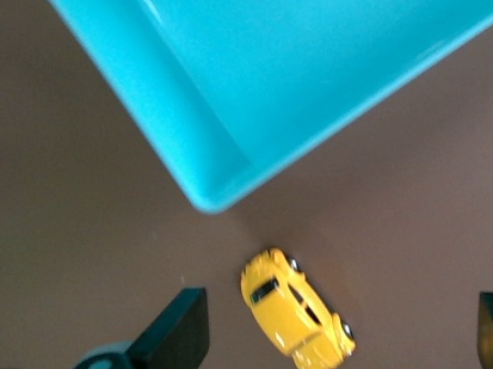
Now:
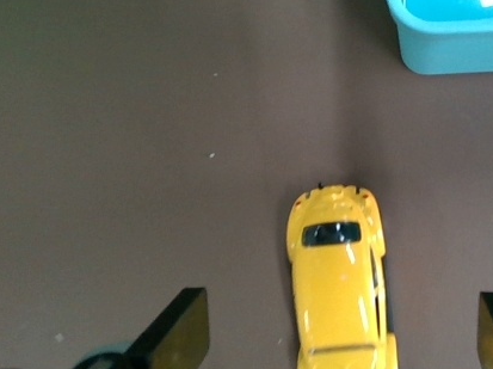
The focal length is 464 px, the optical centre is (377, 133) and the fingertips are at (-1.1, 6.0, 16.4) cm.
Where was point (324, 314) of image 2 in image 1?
[285, 330]
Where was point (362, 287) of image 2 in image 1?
[294, 307]
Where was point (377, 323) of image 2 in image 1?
[315, 319]
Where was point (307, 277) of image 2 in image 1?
[267, 317]
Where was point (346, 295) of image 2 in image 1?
[289, 315]
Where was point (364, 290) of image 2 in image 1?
[296, 308]
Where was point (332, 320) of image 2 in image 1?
[290, 331]
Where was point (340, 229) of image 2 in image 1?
[268, 284]
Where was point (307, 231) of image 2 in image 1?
[253, 295]
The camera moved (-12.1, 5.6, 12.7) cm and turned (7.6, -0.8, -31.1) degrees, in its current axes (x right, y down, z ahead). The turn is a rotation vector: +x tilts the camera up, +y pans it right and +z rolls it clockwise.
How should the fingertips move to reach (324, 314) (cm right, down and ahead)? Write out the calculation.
Match in image 1: (285, 330)
Lens distortion: small
Without the rotation = (285, 330) rotated by (-7.6, 0.8, 31.1) degrees = (176, 323)
Disparity in x = 176 − 324 = -148 px
Pixels from centre = 176 − 377 = -201 px
Depth = (focal length × move right − pixels from centre × move ahead) ÷ disparity = (464 × (-12.1) − (-201) × 12.7) ÷ (-148) = (-5614.4 − (-2552.7)) ÷ (-148) = -3061.7 ÷ (-148) = 20.7 cm
Right of the camera = (x − centre x) × depth ÷ focal length = (324 − 377) × 20.7 ÷ 464 = -2.4 cm
Down from the camera = (y − centre y) × depth ÷ focal length = (314 − 133) × 20.7 ÷ 464 = 8.1 cm
Offset = (right, down, depth) − fingertips = (-2.4, 8.1, 20.7) − (-1.1, 6.0, 16.4) = (-1.3, 2.1, 4.3) cm
Between the fingers? no
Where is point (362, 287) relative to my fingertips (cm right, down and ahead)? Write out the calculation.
Match in image 1: (294, 307)
Lens distortion: small
Without the rotation = (294, 307) rotated by (-7.6, 0.8, 31.1) degrees = (198, 306)
Disparity in x = 198 − 362 = -164 px
Pixels from centre = 198 − 377 = -179 px
Depth = (focal length × move right − pixels from centre × move ahead) ÷ disparity = (464 × (-12.1) − (-179) × 12.7) ÷ (-164) = (-5614.4 − (-2273.3)) ÷ (-164) = -3341.1 ÷ (-164) = 20.4 cm
Right of the camera = (x − centre x) × depth ÷ focal length = (362 − 377) × 20.4 ÷ 464 = -0.7 cm
Down from the camera = (y − centre y) × depth ÷ focal length = (287 − 133) × 20.4 ÷ 464 = 6.8 cm
Offset = (right, down, depth) − fingertips = (-0.7, 6.8, 20.4) − (-1.1, 6.0, 16.4) = (0.4, 0.8, 4.0) cm
Between the fingers? no
